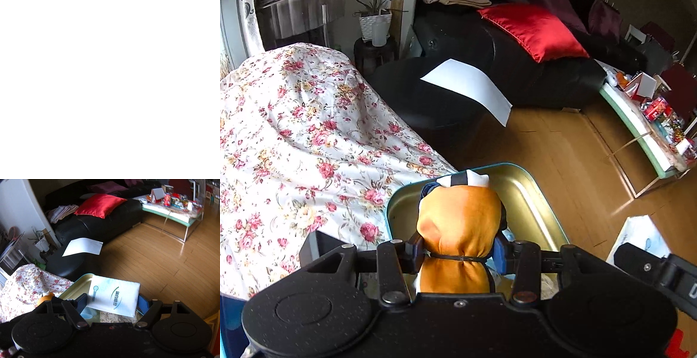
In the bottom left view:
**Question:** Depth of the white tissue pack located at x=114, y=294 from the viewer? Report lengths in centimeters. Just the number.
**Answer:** 13

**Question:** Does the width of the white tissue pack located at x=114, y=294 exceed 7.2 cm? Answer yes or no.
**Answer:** no

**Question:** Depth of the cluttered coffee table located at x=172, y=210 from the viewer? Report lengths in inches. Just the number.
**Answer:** 28

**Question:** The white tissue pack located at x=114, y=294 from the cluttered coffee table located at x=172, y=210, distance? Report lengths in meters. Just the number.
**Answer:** 1.00

